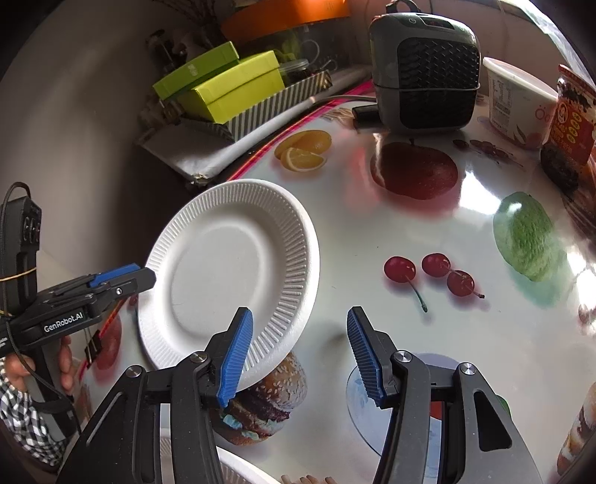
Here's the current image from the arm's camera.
Please tell me the depth of the spot at (x=231, y=98) as seen from the camera. Measure in inches. No need to be exact.
12
Estimate the real-world distance between the spot at (x=223, y=190) and the spot at (x=231, y=98). Measure in inches. No need to be exact.
9
The spot at (x=364, y=157) is how far from the camera, in inches? No need to be exact.
8
what depth is the spot at (x=178, y=273) at
Measure in inches. No need to be exact.
7
Checking: how far is the spot at (x=407, y=303) from my camera right now, in inches? No need to be exact.
5
What's the distance to the spot at (x=223, y=190) from the camera position, in inches? No need to be exact.
8
